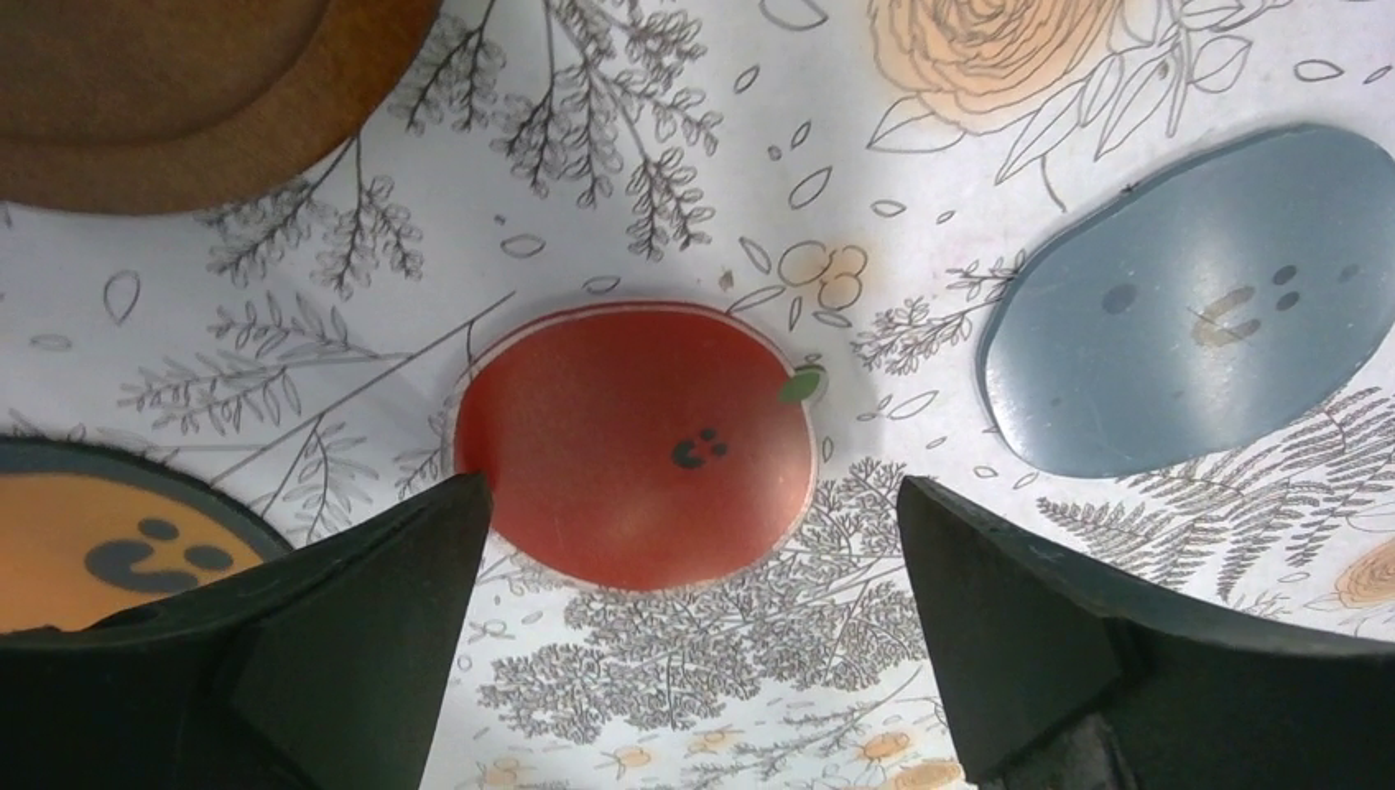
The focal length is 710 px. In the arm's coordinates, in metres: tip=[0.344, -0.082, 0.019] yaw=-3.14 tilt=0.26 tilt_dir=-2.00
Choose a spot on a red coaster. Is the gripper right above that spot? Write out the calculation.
Red coaster: pixel (632, 445)
Going straight down, the gripper lands at: (686, 461)
Offset right in the picture ≈ -0.011 m
Offset up in the picture ≈ 0.006 m
Picture right, in the arm's axes = (cos(yaw), sin(yaw)) = (cos(-3.14), sin(-3.14)) = (-1.000, -0.002)
Picture up, in the arm's axes = (-sin(yaw), cos(yaw)) = (0.002, -1.000)
Move = offset right · picture right + offset up · picture up = -0.011 · (-1.000, -0.002) + 0.006 · (0.002, -1.000) = (0.011, -0.006) m
New position = tip + move = (0.344, -0.082) + (0.011, -0.006) = (0.355, -0.088) m
Distance to move = √(0.011² + (-0.006)²) = 0.013 m
Lined up (within 0.02 m)? 0.013 < 0.02, so yes
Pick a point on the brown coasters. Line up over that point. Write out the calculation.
Brown coasters: pixel (165, 83)
Going straight down, the gripper lands at: (686, 461)
Offset right in the picture ≈ -0.070 m
Offset up in the picture ≈ 0.083 m
Picture right, in the arm's axes = (cos(yaw), sin(yaw)) = (cos(-3.14), sin(-3.14)) = (-1.000, -0.002)
Picture up, in the arm's axes = (-sin(yaw), cos(yaw)) = (0.002, -1.000)
Move = offset right · picture right + offset up · picture up = -0.070 · (-1.000, -0.002) + 0.083 · (0.002, -1.000) = (0.070, -0.083) m
New position = tip + move = (0.344, -0.082) + (0.070, -0.083) = (0.414, -0.165) m
Distance to move = √(0.070² + (-0.083)²) = 0.109 m
Lined up before the move (within 0.02 m)? 0.109 ≥ 0.02, so no
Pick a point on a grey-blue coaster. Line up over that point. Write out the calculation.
Grey-blue coaster: pixel (1193, 305)
Going straight down, the gripper lands at: (686, 461)
Offset right in the picture ≈ 0.104 m
Offset up in the picture ≈ 0.036 m
Picture right, in the arm's axes = (cos(yaw), sin(yaw)) = (cos(-3.14), sin(-3.14)) = (-1.000, -0.002)
Picture up, in the arm's axes = (-sin(yaw), cos(yaw)) = (0.002, -1.000)
Move = offset right · picture right + offset up · picture up = 0.104 · (-1.000, -0.002) + 0.036 · (0.002, -1.000) = (-0.104, -0.036) m
New position = tip + move = (0.344, -0.082) + (-0.104, -0.036) = (0.240, -0.118) m
Distance to move = √((-0.104)² + (-0.036)²) = 0.110 m
Lined up before the move (within 0.02 m)? 0.110 ≥ 0.02, so no
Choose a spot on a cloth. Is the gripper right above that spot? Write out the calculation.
Cloth: pixel (658, 181)
Going straight down, the gripper lands at: (686, 461)
Offset right in the picture ≈ -0.004 m
Offset up in the picture ≈ 0.064 m
Picture right, in the arm's axes = (cos(yaw), sin(yaw)) = (cos(-3.14), sin(-3.14)) = (-1.000, -0.002)
Picture up, in the arm's axes = (-sin(yaw), cos(yaw)) = (0.002, -1.000)
Move = offset right · picture right + offset up · picture up = -0.004 · (-1.000, -0.002) + 0.064 · (0.002, -1.000) = (0.004, -0.064) m
New position = tip + move = (0.344, -0.082) + (0.004, -0.064) = (0.348, -0.146) m
Distance to move = √(0.004² + (-0.064)²) = 0.064 m
Lined up (within 0.02 m)? 0.064 ≥ 0.02, so no
